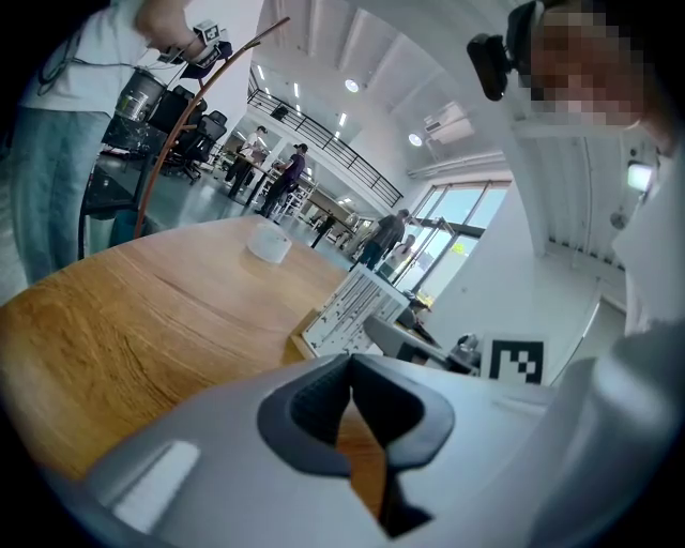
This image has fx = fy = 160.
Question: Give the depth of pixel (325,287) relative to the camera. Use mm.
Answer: Estimated at 510 mm.

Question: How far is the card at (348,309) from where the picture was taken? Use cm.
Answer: Close to 21.4 cm.

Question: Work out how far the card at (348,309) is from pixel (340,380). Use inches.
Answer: About 4.9 in apart.

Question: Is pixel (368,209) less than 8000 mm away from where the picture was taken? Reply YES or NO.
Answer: YES.

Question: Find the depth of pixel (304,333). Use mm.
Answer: That's 225 mm.

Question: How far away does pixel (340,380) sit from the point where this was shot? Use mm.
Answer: It's roughly 93 mm from the lens.

